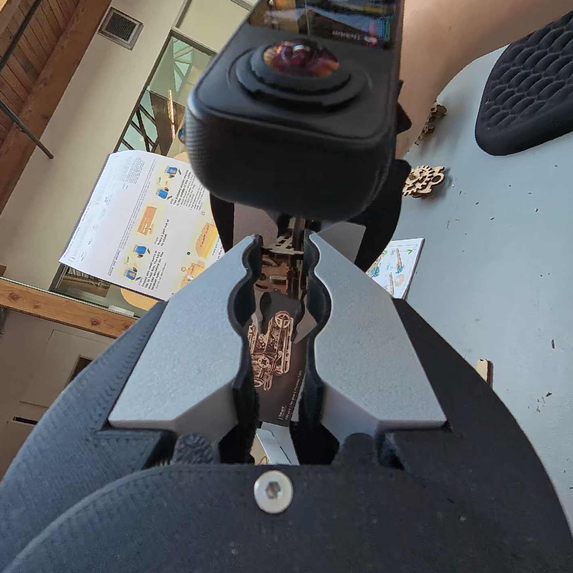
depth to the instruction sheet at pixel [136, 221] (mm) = 653
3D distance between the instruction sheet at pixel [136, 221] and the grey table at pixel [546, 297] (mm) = 663
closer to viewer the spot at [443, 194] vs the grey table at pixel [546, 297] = grey table at pixel [546, 297]
